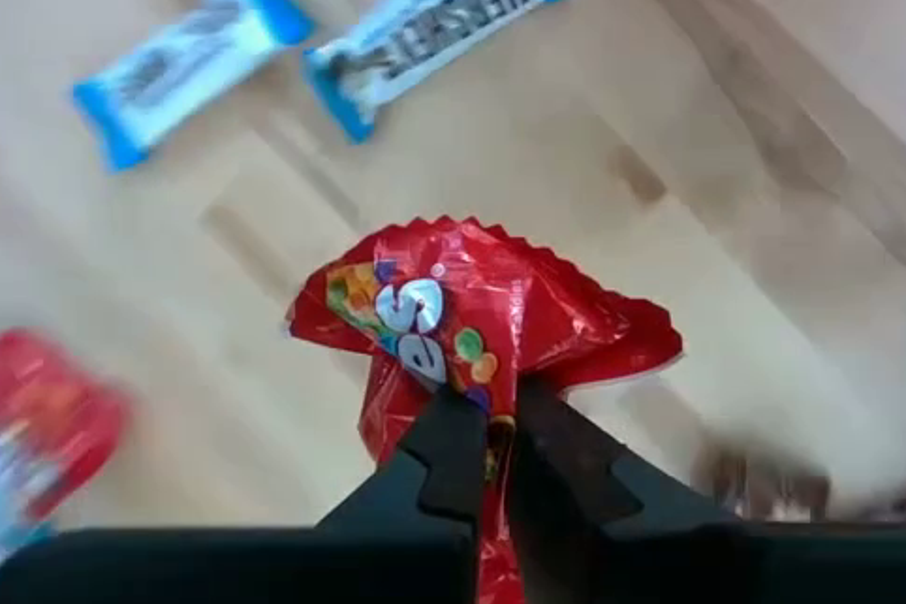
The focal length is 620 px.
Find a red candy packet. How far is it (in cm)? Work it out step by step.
Location: (38, 431)
Edge pixels: (2, 484), (69, 362)
Apparent size = √((69 − 2)² + (484 − 362)²) = 139 px
Real size ≈ 5.7 cm
Depth = focal length × real size / apparent size = 620 × 5.7 / 139 = 25.4 cm
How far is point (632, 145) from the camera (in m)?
0.20
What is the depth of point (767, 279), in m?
0.20
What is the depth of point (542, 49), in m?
0.20
